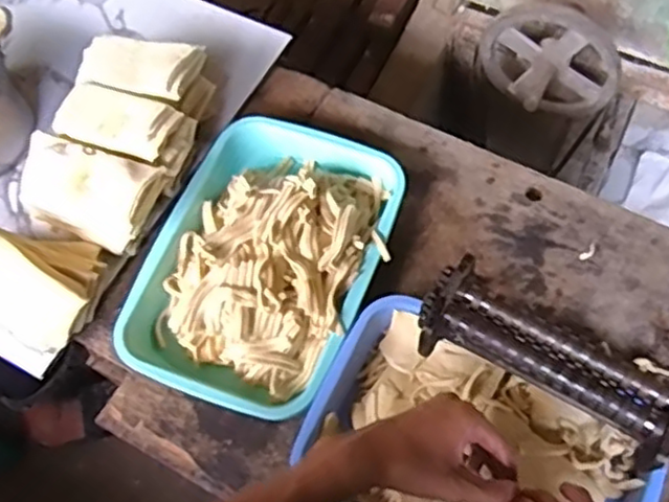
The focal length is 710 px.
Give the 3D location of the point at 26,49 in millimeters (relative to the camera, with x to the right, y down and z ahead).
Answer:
(-386, -252, 966)

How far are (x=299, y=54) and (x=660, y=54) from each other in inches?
27.71

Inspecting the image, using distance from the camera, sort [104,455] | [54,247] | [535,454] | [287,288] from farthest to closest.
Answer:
[104,455] → [54,247] → [287,288] → [535,454]

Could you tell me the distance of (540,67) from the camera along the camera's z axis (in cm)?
101.7

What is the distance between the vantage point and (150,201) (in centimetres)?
76.3

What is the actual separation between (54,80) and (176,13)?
0.561 feet

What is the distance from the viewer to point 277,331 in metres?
0.693

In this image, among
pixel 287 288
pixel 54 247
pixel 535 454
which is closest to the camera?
pixel 535 454

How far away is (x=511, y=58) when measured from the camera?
3.619 feet

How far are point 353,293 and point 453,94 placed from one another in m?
0.596

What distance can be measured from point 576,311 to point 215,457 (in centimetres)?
39.1

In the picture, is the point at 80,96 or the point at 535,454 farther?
the point at 80,96

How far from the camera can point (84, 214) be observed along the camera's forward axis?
0.750 metres

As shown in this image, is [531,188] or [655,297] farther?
[531,188]

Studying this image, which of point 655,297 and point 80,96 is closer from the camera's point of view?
point 655,297

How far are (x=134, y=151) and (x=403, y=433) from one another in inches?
16.73

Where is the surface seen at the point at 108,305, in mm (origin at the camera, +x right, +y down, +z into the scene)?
(-239, 61, 785)

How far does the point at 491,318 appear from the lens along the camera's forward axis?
467 millimetres

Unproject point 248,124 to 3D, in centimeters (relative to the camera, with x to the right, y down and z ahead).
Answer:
(-9.3, -13.9, 82.4)

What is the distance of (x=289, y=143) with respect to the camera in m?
0.832

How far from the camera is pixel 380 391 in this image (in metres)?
0.675

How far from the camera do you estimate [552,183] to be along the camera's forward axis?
788 mm

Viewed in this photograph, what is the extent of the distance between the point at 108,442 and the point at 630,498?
47.56 inches
